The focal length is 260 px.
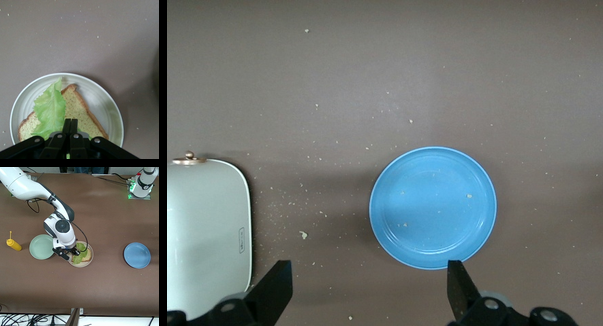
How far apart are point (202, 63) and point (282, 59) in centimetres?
12.2

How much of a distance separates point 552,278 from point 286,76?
22.01 inches

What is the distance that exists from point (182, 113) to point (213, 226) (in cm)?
20.3

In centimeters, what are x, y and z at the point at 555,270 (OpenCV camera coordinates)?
(29.2, 18.2, 45.6)

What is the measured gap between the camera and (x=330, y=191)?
42.7 cm

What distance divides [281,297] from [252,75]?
0.371 m

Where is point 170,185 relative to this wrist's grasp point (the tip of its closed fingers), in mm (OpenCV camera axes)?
(-222, -41, 116)

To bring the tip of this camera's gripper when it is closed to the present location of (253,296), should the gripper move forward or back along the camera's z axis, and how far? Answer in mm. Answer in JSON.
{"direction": "back", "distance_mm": 50}

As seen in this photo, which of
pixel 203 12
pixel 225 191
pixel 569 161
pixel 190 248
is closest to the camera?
pixel 190 248

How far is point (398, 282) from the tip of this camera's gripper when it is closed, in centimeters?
31.8

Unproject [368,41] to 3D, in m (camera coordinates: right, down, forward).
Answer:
(-0.028, -0.191, 0.402)

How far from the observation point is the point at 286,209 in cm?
42.8

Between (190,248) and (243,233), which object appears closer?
(190,248)

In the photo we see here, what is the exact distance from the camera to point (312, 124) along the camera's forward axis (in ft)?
1.356

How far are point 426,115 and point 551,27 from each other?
237mm

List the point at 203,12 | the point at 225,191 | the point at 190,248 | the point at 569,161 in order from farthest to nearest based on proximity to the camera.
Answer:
the point at 569,161
the point at 203,12
the point at 225,191
the point at 190,248

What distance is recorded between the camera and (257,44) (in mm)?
398

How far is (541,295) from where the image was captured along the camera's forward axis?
460 millimetres

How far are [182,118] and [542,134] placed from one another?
0.571 meters

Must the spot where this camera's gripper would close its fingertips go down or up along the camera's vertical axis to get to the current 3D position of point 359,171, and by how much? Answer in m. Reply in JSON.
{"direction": "up", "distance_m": 0.053}

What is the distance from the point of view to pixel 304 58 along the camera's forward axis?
1.319 ft

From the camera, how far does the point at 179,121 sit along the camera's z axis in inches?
15.99

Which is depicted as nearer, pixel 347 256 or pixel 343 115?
pixel 343 115

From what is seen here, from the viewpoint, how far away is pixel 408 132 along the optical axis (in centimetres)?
42.0

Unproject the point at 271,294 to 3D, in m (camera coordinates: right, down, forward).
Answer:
(-0.055, 0.061, 0.124)

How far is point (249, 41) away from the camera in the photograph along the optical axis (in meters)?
0.397

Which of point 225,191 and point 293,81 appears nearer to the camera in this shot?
point 225,191
